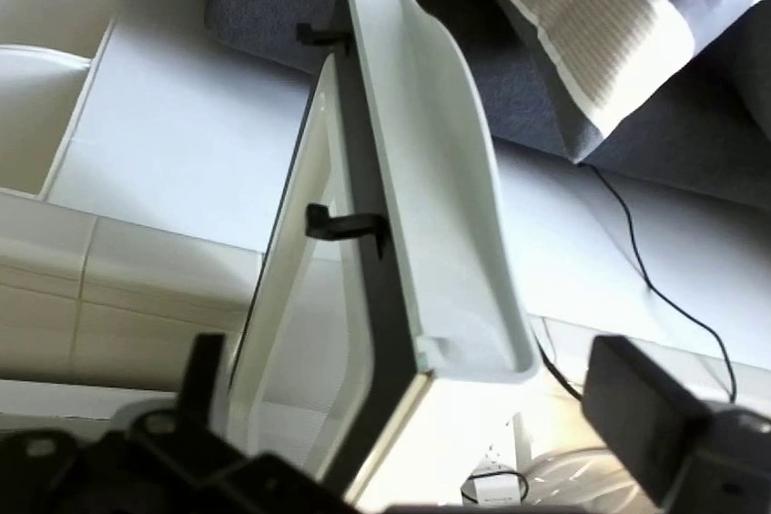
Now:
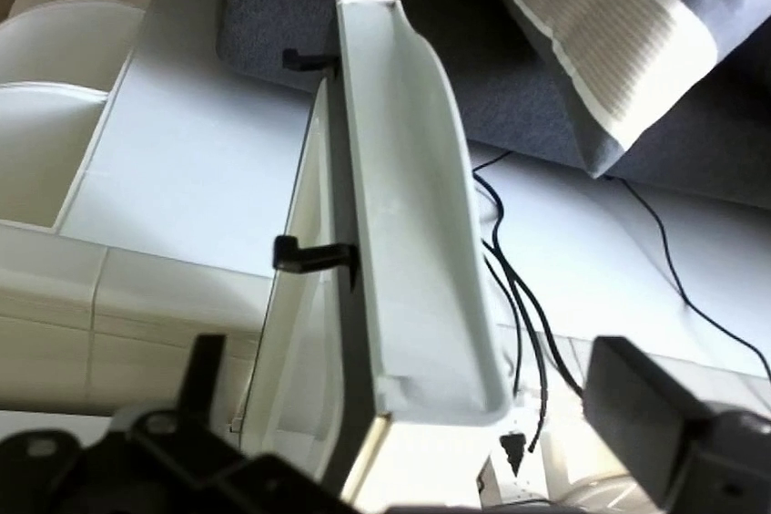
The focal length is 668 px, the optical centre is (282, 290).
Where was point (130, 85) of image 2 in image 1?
[114, 52]
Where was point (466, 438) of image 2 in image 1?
[496, 398]
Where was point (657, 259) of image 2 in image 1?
[623, 244]
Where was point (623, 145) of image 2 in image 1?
[603, 132]
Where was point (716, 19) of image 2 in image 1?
[696, 15]
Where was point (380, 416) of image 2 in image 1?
[422, 374]
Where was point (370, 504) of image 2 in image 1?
[396, 458]
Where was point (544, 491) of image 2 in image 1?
[513, 463]
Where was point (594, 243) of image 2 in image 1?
[565, 227]
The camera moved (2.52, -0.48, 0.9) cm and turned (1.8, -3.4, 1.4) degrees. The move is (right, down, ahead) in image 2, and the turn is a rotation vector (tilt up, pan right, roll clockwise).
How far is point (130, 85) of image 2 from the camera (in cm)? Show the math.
In image 1: (114, 52)
Lens distortion: small
With the camera's turn undone = (114, 52) rotated by (-1.8, 3.4, -1.4) degrees = (152, 82)
Disparity in x = 152 - 130 = 22 px
Pixels from centre = 152 - 282 = -130 px
Depth = (focal length * move right - pixels from centre * move ahead) / disparity = (668 * 2.52 - (-130) * 0.9) / 22 = (1683.36 - (-117)) / 22 = 1800.36 / 22 = 81.8 cm
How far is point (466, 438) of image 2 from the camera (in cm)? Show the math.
In image 1: (496, 398)
Lens distortion: small
With the camera's turn undone = (496, 398) rotated by (-1.8, 3.4, -1.4) degrees = (545, 416)
Disparity in x = 545 - 466 = 79 px
Pixels from centre = 545 - 282 = 263 px
Depth = (focal length * move right - pixels from centre * move ahead) / disparity = (668 * 2.52 - 263 * 0.9) / 79 = (1683.36 - 236.7) / 79 = 1446.66 / 79 = 18.3 cm
